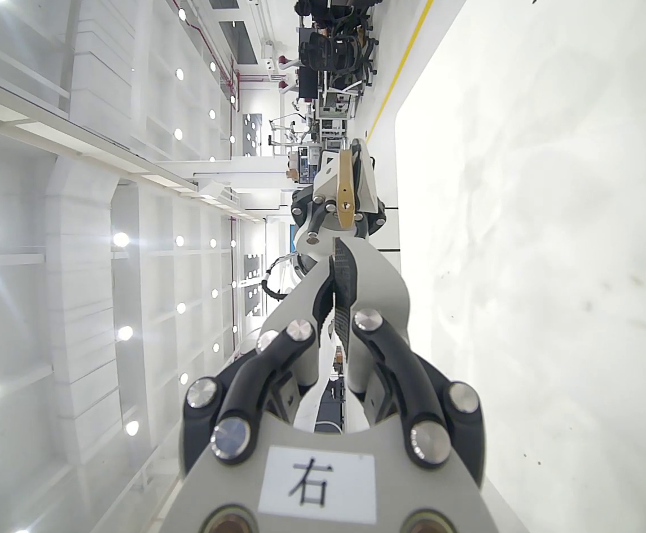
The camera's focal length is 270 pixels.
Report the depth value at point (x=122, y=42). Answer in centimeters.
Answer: 299.4 cm or so.
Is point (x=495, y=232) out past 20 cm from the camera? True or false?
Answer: true
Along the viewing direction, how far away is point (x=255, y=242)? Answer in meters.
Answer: It's about 6.154 m away.
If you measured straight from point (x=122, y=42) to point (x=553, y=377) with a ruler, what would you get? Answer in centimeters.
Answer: approx 483.8 cm
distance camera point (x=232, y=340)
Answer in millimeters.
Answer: Roughly 6247 mm.
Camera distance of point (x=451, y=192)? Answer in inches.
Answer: It's 14.6 in away.
